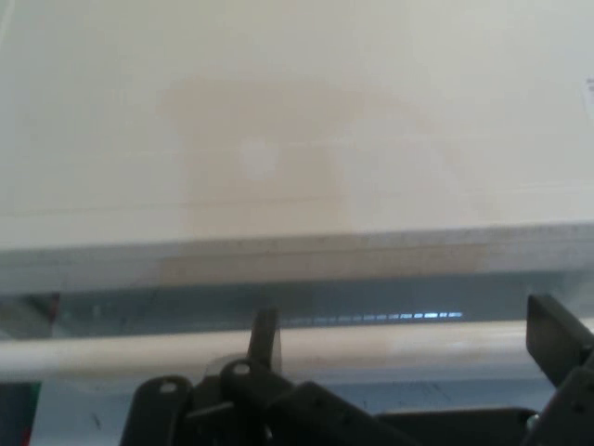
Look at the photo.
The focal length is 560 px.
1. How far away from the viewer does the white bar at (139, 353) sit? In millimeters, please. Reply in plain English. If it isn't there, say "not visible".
In camera coordinates, the white bar at (139, 353) has a depth of 270 mm.
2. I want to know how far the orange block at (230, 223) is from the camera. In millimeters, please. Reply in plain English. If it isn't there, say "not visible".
not visible
